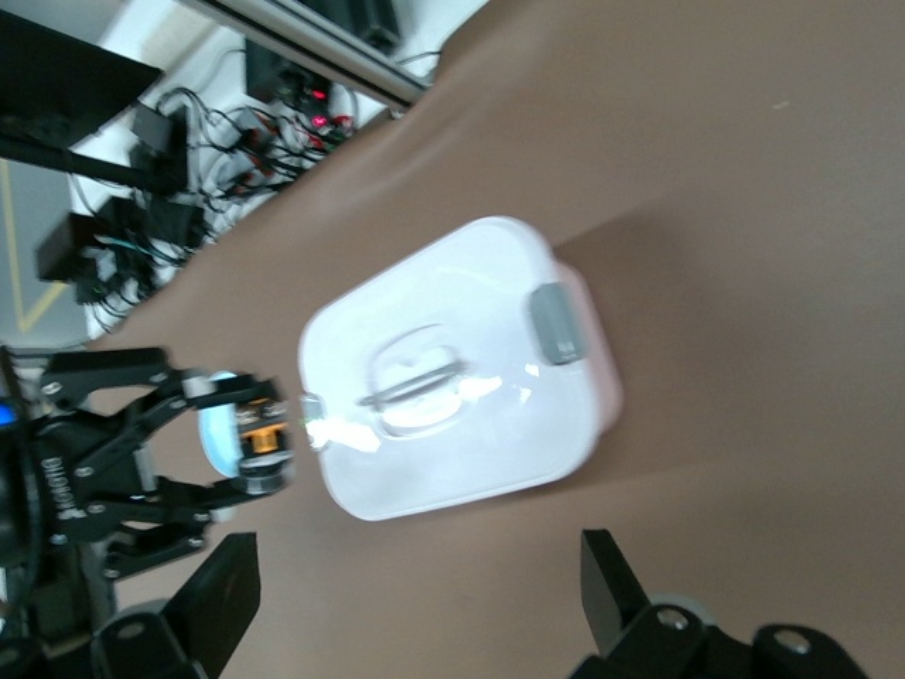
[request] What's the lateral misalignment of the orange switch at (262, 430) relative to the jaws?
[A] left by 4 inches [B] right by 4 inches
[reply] [A] left by 4 inches
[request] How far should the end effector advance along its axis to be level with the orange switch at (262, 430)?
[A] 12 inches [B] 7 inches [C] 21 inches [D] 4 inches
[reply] [B] 7 inches
